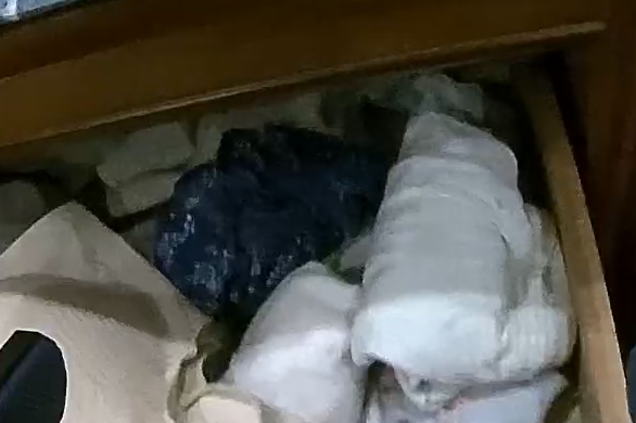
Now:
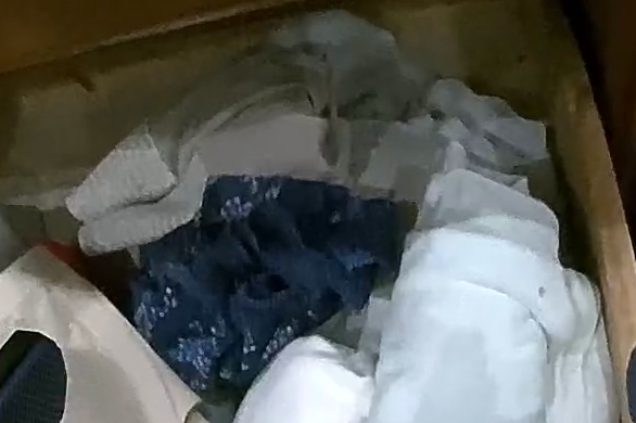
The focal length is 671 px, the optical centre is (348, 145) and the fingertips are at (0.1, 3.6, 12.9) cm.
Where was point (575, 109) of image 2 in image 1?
[558, 166]
